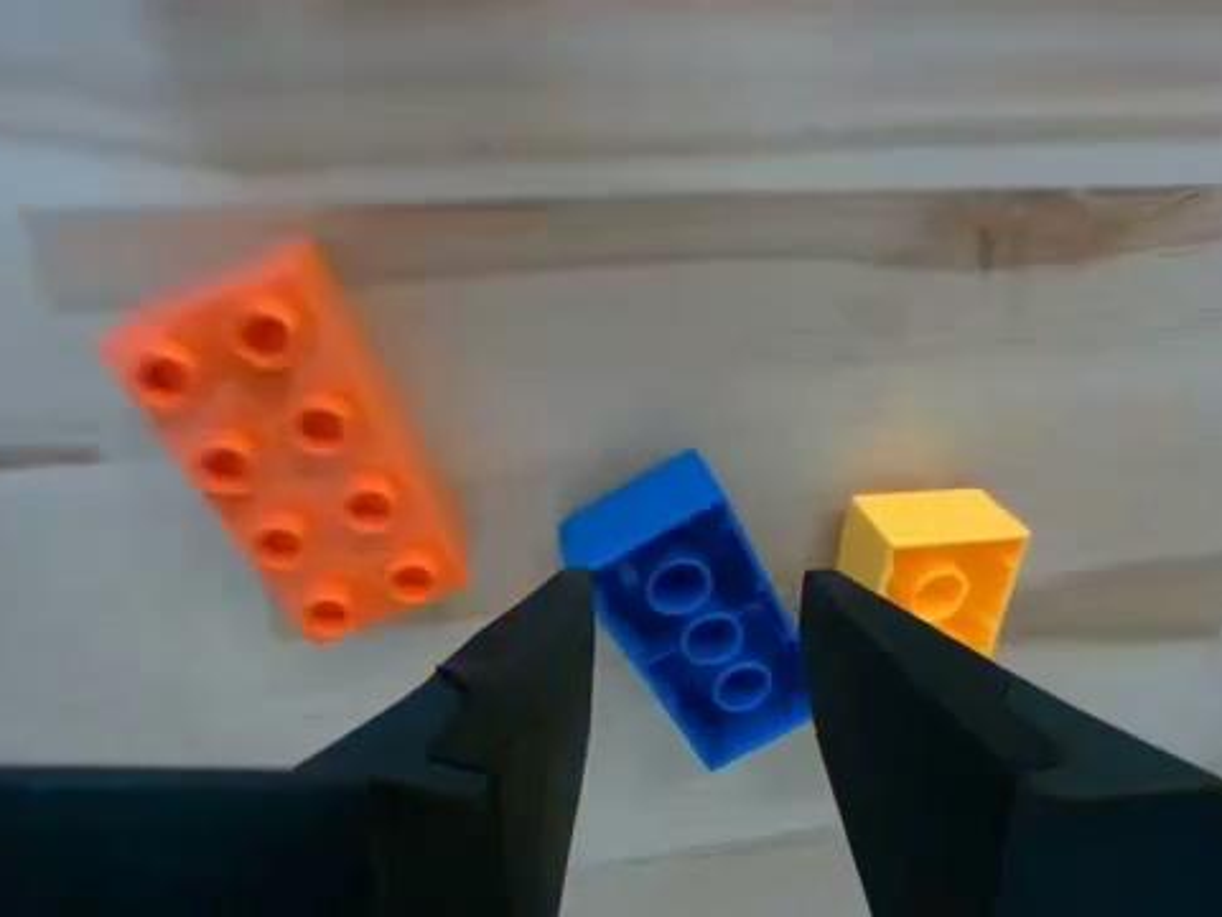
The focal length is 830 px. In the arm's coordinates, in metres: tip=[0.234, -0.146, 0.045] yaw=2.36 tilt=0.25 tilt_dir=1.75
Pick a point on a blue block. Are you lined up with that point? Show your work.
Blue block: at (691, 612)
Spot straight below the gripper: (619, 413)
Gap right in the image ≈ 0.006 m
Gap up in the image ≈ -0.026 m
Image right, in the arm's axes = (cos(yaw), sin(yaw)) = (cos(2.36), sin(2.36)) = (-0.710, 0.704)
Image up, in the arm's axes = (-sin(yaw), cos(yaw)) = (-0.704, -0.710)
Move = gap right · image right + gap up · image up = 0.006 · (-0.710, 0.704) + (-0.026) · (-0.704, -0.710) = (0.014, 0.023) m
Target = tip + move = (0.234, -0.146) + (0.014, 0.023) = (0.248, -0.123) m
Length of the move = √(0.014² + 0.023²) = 0.027 m
Lined up (within 0.02 m)? 0.027 ≥ 0.02, so no
